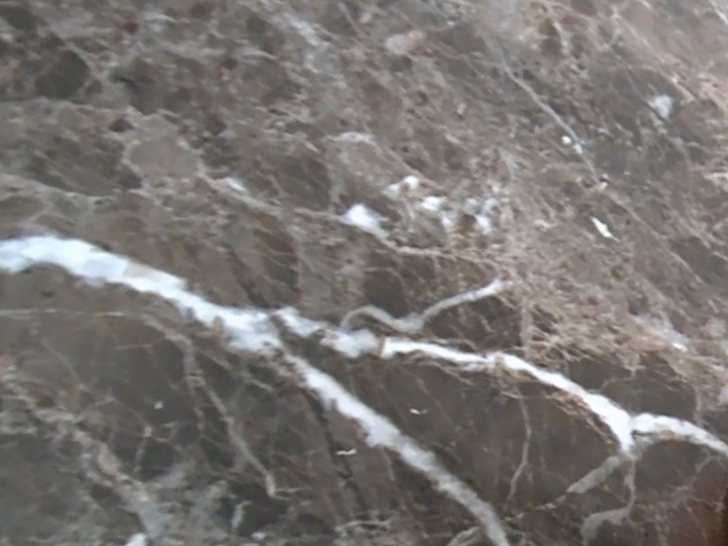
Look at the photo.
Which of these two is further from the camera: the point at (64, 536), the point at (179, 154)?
The point at (179, 154)
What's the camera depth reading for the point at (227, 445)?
~17.6 cm
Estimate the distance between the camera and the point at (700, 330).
~19.1 cm
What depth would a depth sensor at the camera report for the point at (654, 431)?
~18.0 cm
